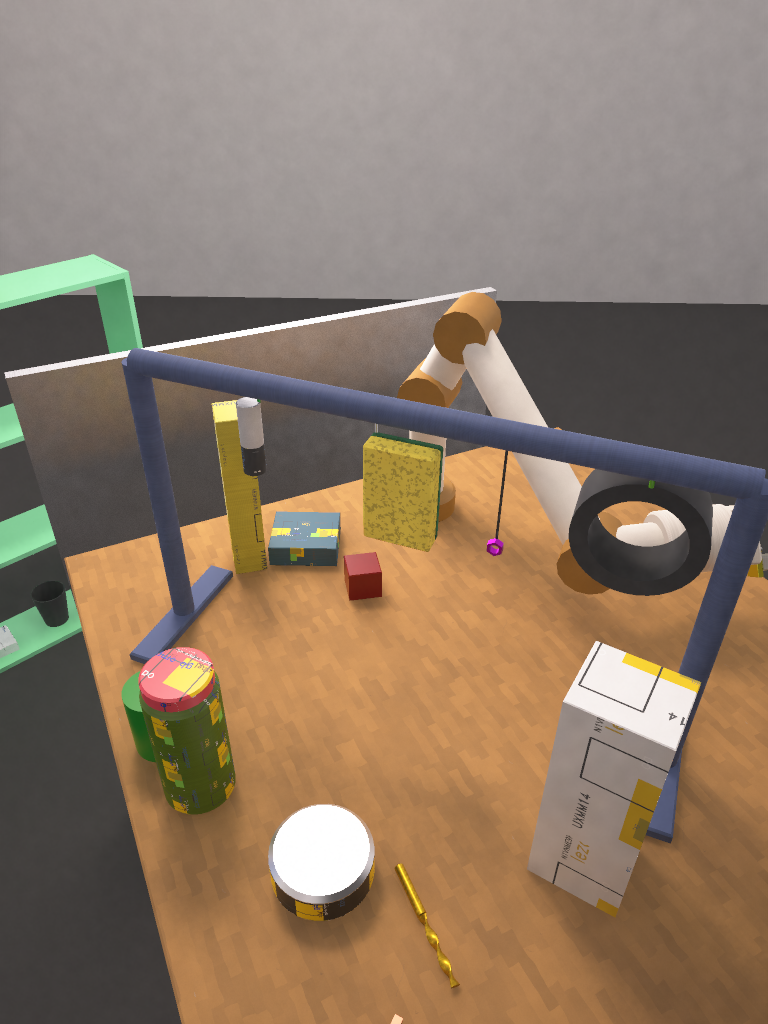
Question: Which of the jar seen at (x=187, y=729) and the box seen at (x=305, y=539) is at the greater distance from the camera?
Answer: The box.

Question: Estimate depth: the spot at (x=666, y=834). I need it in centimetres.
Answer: 65.1 cm.

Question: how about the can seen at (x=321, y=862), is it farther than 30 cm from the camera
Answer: Yes.

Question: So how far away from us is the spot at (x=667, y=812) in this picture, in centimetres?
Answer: 66.7 cm.

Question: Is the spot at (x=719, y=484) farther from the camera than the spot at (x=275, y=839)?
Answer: No.

